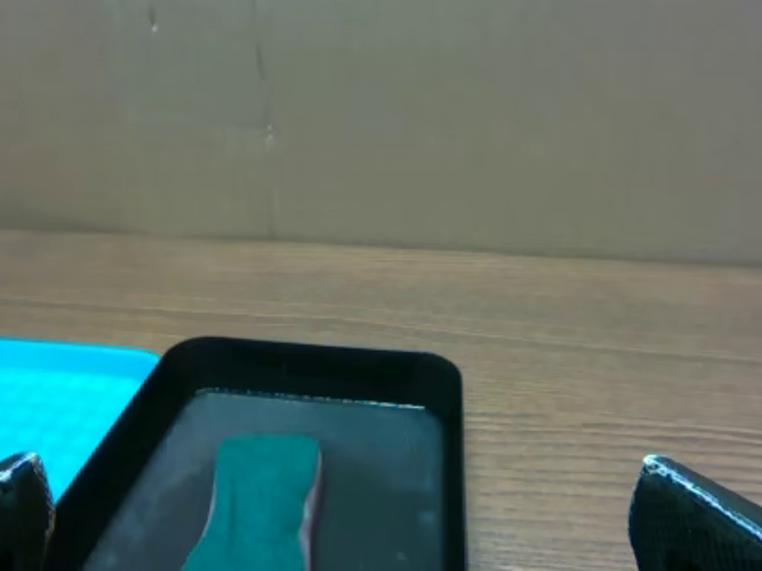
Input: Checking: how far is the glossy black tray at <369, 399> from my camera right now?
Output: About 397 mm from the camera.
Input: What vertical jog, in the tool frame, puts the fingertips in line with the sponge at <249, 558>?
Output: Around 156 mm down, I think.
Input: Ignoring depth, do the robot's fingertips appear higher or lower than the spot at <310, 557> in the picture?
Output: The robot's fingertips are higher in the picture.
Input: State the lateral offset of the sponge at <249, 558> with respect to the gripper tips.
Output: 39 mm left to line up with the sponge at <249, 558>.
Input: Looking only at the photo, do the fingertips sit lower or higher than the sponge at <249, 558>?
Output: In the photo, the fingertips appear higher than the sponge at <249, 558>.
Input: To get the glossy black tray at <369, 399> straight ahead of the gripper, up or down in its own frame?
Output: For pointing at the glossy black tray at <369, 399>, the required vertical shift in the end effector's frame is down.
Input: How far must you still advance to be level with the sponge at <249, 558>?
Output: The sponge at <249, 558>: 116 mm.
